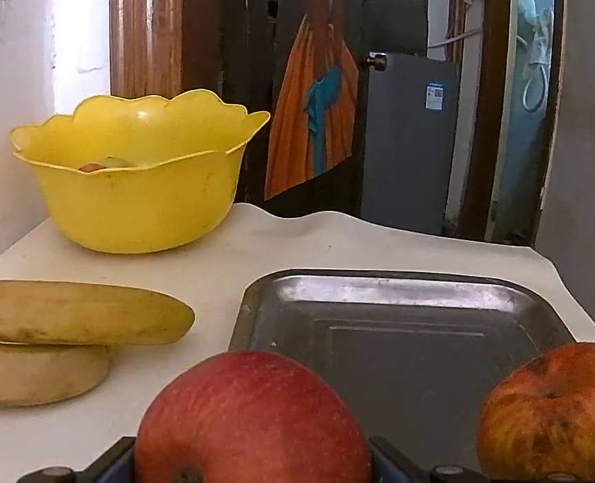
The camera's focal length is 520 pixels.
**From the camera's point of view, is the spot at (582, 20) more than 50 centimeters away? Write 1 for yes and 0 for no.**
1

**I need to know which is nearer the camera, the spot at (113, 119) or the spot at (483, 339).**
the spot at (483, 339)

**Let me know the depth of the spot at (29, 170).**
45.5 centimeters

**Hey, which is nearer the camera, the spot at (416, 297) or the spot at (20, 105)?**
the spot at (416, 297)

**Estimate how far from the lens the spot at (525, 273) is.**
43.5 centimeters

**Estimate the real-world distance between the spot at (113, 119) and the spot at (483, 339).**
39.7 centimeters

